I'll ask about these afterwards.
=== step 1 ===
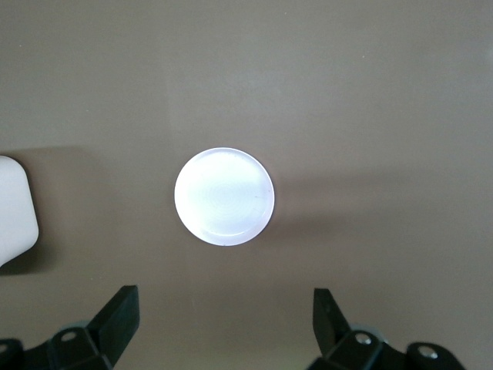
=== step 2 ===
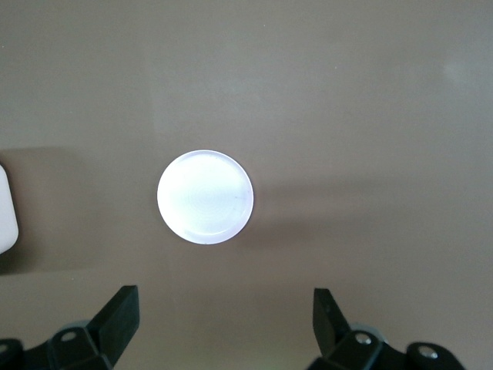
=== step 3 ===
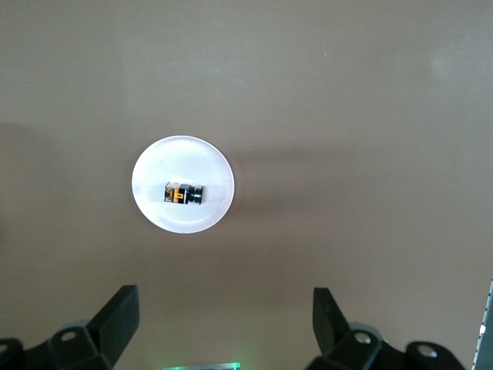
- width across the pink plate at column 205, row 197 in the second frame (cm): 18.6
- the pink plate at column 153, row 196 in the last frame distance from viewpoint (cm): 55.8
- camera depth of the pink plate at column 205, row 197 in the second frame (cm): 58.5
